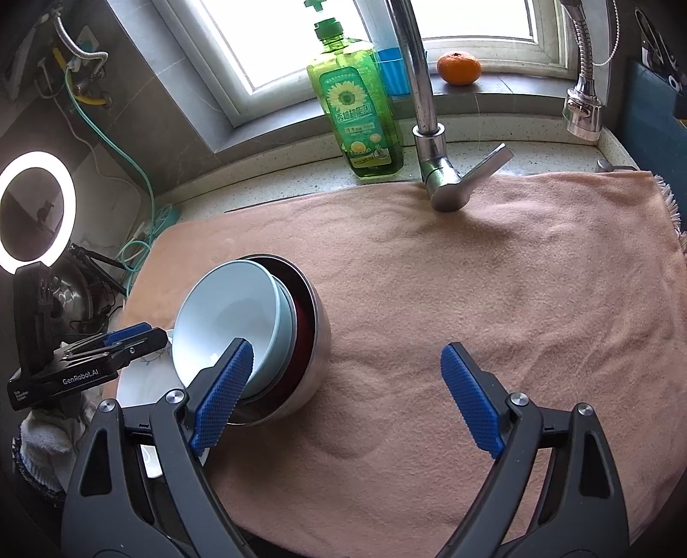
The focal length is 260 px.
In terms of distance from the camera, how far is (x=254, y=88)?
477 mm

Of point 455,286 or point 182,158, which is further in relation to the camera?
point 182,158

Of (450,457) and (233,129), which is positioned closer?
(450,457)

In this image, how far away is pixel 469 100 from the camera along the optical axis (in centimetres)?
31.7

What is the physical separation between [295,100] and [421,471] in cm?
63.1

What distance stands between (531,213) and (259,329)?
0.928 ft

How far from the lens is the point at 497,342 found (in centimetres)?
18.4

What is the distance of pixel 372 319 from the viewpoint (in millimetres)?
235

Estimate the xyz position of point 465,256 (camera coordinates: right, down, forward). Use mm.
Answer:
(115, -14, 235)

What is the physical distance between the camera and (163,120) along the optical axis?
15.89 inches

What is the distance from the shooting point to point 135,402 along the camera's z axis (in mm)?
241

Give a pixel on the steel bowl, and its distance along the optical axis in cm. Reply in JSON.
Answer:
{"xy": [316, 344], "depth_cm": 16.5}

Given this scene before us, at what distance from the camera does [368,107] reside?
0.29 meters

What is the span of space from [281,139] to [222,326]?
0.39m

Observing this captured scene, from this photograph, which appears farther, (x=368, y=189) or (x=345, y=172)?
(x=345, y=172)

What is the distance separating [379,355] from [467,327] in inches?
3.10

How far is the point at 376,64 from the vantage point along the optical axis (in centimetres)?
24.7

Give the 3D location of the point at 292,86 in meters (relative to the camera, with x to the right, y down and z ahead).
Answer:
(-0.111, -0.387, 0.446)
